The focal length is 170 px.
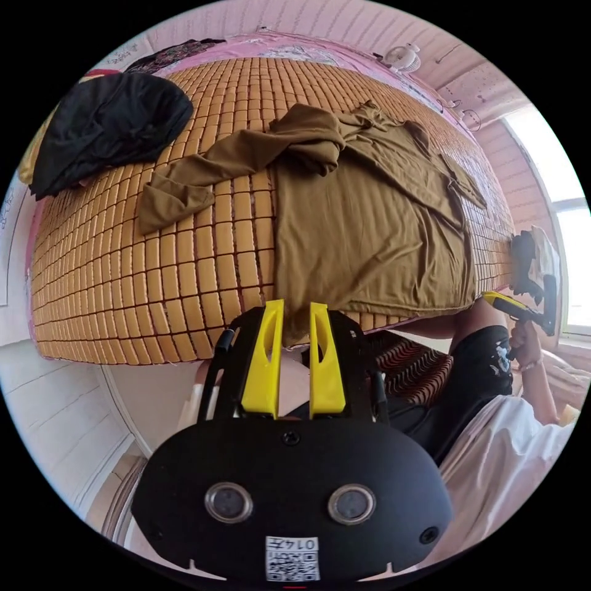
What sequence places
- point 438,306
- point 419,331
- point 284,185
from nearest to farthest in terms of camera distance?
point 284,185 < point 438,306 < point 419,331

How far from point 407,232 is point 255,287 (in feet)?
0.81

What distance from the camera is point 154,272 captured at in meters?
0.17

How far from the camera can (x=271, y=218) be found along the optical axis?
194 millimetres

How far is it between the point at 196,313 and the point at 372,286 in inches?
8.81

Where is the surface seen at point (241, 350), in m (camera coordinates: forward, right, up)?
(0.081, -0.028, -0.024)

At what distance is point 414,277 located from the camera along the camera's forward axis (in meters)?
0.24

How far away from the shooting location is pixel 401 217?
23.3 centimetres

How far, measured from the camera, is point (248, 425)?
1.89 inches

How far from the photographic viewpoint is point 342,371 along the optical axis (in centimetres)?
7.3

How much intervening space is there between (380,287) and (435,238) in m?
0.18

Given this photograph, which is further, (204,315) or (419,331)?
(419,331)

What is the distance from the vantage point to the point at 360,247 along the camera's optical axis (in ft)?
0.71

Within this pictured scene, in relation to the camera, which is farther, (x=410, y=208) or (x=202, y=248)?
(x=410, y=208)

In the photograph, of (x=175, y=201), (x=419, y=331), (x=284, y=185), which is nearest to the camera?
(x=175, y=201)

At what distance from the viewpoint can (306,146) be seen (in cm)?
16.0

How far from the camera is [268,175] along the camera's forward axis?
0.630 ft

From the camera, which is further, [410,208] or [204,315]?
[410,208]

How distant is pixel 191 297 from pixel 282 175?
19.1 centimetres

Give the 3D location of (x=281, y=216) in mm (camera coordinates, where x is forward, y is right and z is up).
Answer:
(194, -20, 102)

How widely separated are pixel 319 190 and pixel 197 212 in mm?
159

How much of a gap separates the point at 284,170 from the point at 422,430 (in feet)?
1.37

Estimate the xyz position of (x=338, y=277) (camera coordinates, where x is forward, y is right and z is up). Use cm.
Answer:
(20.9, 4.9, 2.9)
